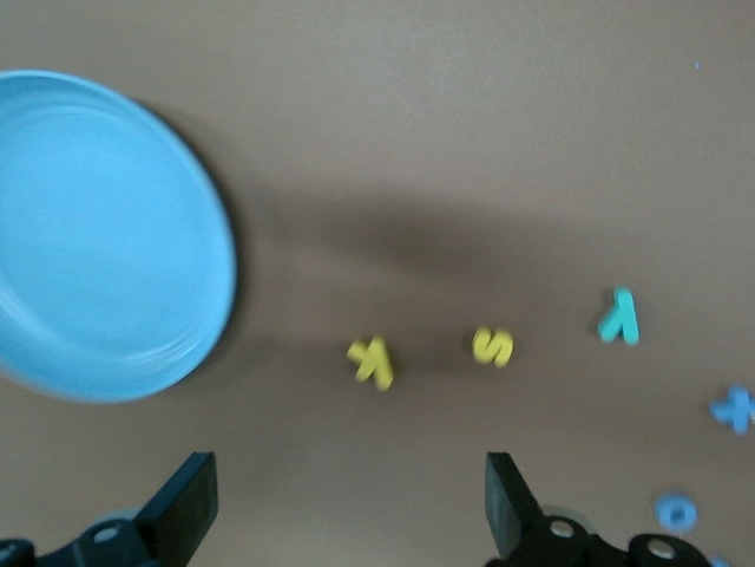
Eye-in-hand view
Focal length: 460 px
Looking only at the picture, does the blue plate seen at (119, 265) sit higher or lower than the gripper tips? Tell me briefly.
In the picture, the blue plate seen at (119, 265) appears higher than the gripper tips.
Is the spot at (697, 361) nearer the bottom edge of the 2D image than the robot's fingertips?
No.
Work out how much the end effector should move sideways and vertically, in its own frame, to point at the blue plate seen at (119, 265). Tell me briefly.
Shift 15.4 cm to the left and 6.6 cm up.
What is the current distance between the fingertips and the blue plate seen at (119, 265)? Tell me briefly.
Something like 21.1 cm.
